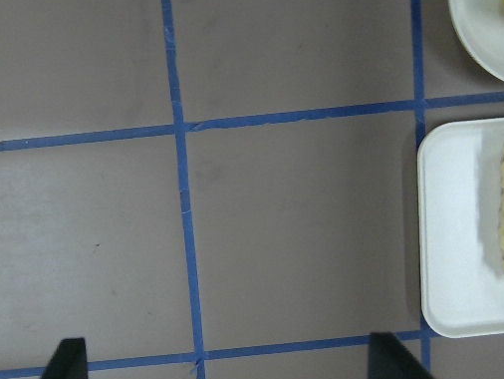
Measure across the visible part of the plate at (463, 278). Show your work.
Real size: about 22.1 cm
Edges: (462, 122), (462, 336)
Size in pixels = 336 - 122 = 214 px
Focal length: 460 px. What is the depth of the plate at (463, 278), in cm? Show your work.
Depth = focal length * real size / size in pixels = 460 * 22.1 / 214 = 47.5 cm
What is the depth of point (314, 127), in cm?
45.5
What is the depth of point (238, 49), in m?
0.444
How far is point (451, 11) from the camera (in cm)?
41.5
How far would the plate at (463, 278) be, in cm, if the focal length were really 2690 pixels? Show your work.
Depth = focal length * real size / size in pixels = 2690 * 22.1 / 214 = 277.8 cm
